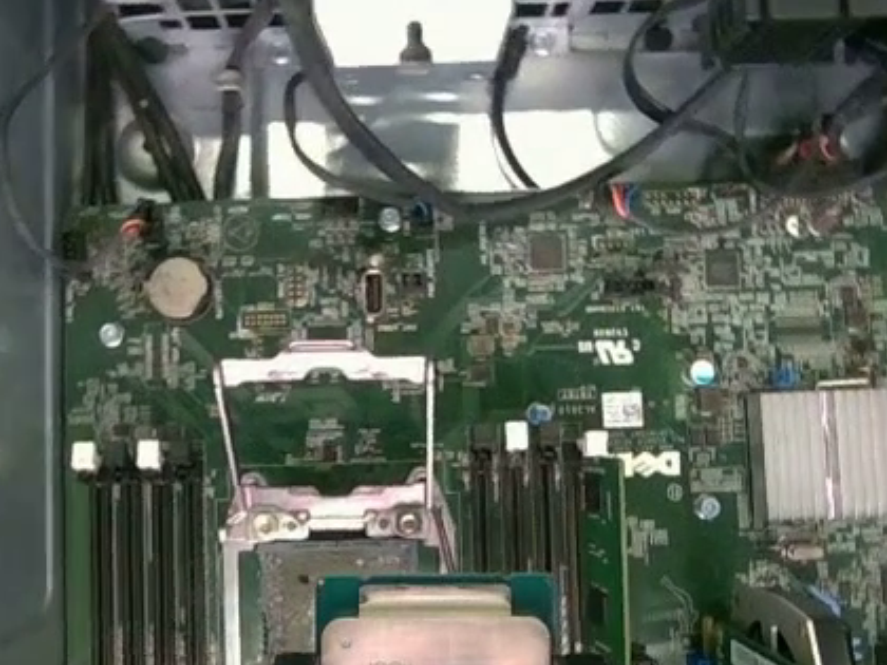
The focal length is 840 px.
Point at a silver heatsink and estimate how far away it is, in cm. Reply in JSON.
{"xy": [826, 444], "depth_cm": 26.3}
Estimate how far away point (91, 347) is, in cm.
27.9
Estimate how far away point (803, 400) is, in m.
0.265
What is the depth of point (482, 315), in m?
0.278
